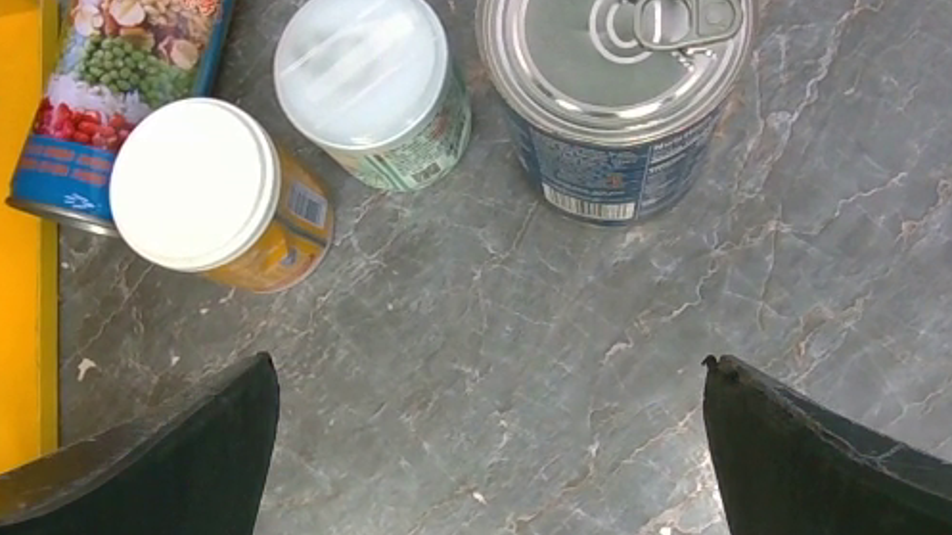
Prompt: If an object sitting exactly at the photo's centre swapped places with the short orange-labelled can at [219, 194], which way would that object move, right or left?
Response: left

Prompt: Of the two upright gridlines in a rule-of-thirds overlay, which one, right or left, is more distant from the short orange-labelled can at [219, 194]?
Response: right

Prompt: Should a rope on the toppled tall can at [123, 27] be pulled rightwards to centre it in the frame?
Response: yes

Prompt: If you extend the line from the silver-topped can at [615, 37] through the pale white-lidded can at [374, 85] beyond the pale white-lidded can at [374, 85], does it keep heading left or right horizontally?
Response: left

